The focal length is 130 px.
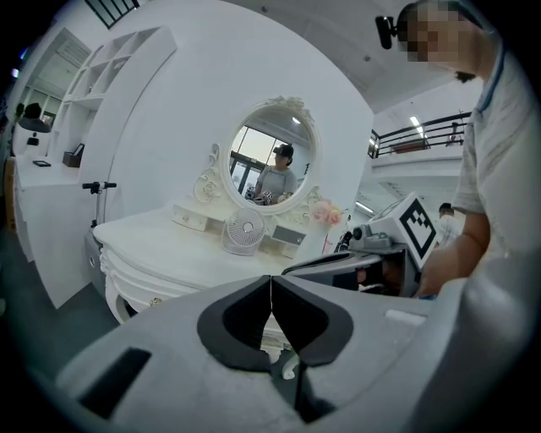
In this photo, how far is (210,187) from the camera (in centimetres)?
59.3

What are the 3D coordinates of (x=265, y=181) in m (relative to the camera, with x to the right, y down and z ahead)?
(-0.033, -0.184, 0.700)

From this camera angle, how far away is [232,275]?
346mm

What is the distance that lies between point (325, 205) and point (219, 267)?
402 millimetres

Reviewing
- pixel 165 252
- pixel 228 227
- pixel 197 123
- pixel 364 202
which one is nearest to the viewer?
pixel 165 252

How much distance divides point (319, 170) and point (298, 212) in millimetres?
280

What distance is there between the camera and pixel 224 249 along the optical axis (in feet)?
1.508

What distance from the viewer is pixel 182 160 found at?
56.1 cm

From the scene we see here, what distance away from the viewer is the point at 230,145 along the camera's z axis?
1.935ft

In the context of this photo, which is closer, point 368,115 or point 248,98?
point 248,98

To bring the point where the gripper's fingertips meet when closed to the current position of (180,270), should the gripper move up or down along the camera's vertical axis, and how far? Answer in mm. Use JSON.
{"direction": "down", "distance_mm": 91}

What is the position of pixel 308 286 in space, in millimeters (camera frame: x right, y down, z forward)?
(27, 52, 83)

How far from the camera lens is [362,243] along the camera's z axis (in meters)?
0.144

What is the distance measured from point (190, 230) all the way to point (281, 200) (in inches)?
18.93

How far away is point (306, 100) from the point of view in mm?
592

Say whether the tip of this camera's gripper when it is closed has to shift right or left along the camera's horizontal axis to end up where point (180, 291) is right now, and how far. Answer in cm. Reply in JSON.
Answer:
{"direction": "left", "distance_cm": 23.0}

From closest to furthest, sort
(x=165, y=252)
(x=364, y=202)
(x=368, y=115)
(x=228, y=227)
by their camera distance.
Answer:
(x=165, y=252), (x=228, y=227), (x=368, y=115), (x=364, y=202)

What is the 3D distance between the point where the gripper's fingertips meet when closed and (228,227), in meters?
0.361

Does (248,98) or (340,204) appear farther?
(340,204)

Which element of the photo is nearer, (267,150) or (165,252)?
(165,252)

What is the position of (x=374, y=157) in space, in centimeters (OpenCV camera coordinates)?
(262.9, -144.3, 257.0)

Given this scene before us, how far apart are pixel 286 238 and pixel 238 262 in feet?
0.747

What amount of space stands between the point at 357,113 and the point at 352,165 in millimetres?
434

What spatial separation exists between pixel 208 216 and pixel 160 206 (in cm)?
35.1

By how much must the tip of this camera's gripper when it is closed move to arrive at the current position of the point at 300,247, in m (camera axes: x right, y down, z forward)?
(0.105, 0.074, 0.362)

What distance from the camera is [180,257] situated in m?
0.316

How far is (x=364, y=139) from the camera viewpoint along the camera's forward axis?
0.760 metres
